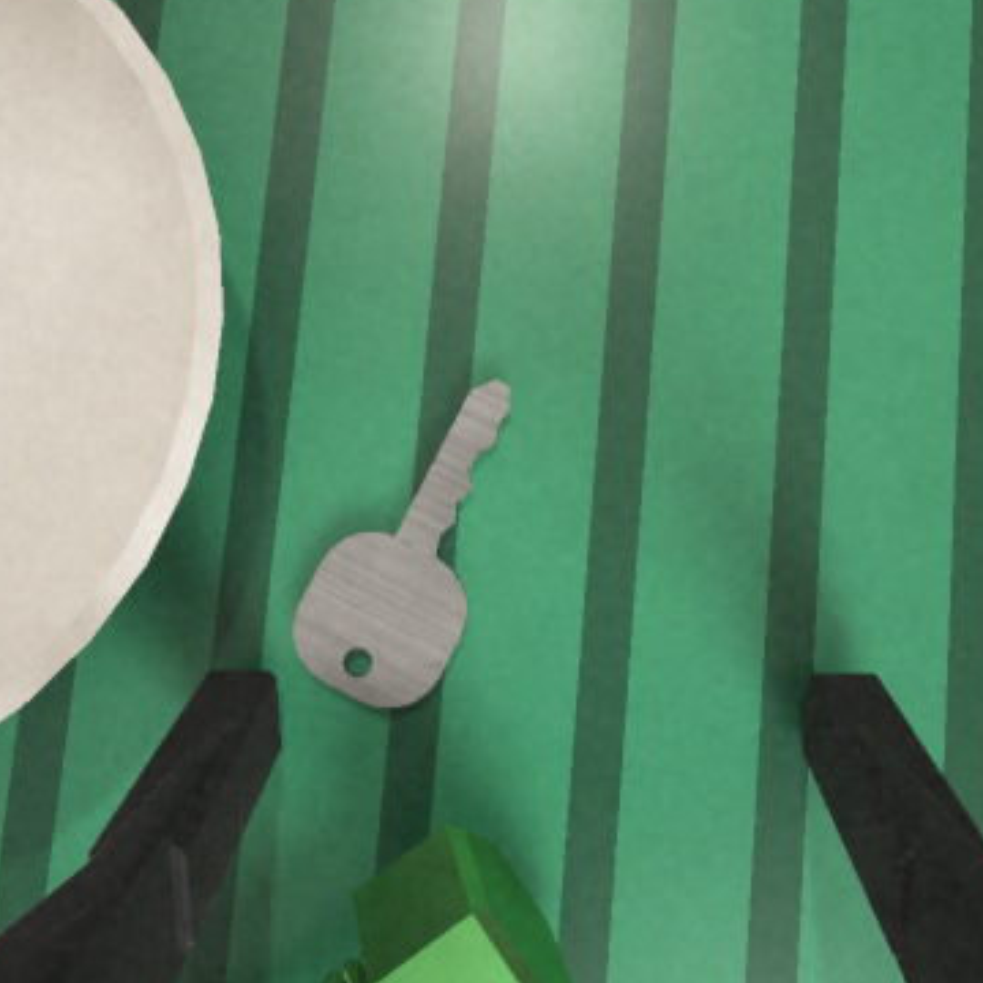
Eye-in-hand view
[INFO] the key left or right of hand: Left
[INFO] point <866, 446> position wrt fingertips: 47 mm to the right / 33 mm up / 16 mm forward
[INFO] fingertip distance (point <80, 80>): 105 mm
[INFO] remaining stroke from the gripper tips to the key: 6 mm
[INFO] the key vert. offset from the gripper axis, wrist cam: 17 mm up
